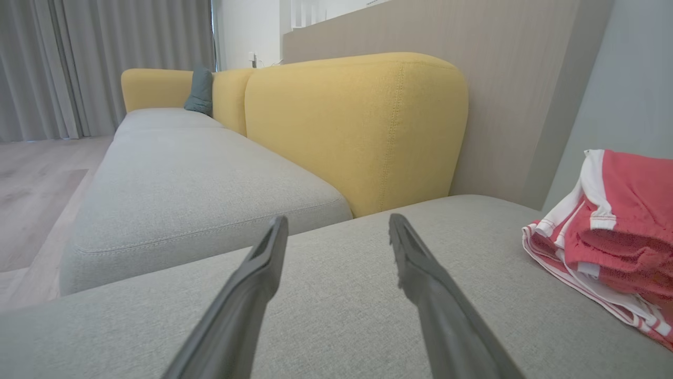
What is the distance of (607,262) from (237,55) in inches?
110.94

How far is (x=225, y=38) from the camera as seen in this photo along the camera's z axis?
2.622m

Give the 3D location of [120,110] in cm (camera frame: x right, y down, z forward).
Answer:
(-240.8, -100.6, 275.7)

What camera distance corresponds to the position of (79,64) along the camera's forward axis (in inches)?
95.94

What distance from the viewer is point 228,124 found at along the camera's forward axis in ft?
5.519

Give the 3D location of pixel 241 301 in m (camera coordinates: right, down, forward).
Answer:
(-0.025, 0.027, 0.067)

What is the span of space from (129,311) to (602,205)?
50.7 centimetres

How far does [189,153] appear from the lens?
78.2 centimetres

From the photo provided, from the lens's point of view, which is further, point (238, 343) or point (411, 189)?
point (411, 189)

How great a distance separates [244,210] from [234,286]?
465mm

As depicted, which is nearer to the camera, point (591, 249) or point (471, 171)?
point (591, 249)

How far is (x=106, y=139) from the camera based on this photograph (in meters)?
2.532

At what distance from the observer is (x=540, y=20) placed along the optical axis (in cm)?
55.7

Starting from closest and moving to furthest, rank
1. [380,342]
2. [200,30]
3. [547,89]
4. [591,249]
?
1. [380,342]
2. [591,249]
3. [547,89]
4. [200,30]

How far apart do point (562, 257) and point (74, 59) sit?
12.723ft

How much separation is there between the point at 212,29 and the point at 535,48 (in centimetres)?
353.3

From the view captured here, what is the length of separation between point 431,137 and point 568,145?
17.77 inches

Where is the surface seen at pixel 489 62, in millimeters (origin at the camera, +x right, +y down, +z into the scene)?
(402, -362, 658)

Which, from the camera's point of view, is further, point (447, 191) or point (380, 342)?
point (447, 191)

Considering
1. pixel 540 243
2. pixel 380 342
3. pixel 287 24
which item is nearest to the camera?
pixel 380 342

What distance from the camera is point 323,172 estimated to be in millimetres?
799

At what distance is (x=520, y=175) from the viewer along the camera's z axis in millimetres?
649

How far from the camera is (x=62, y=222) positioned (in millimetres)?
1049
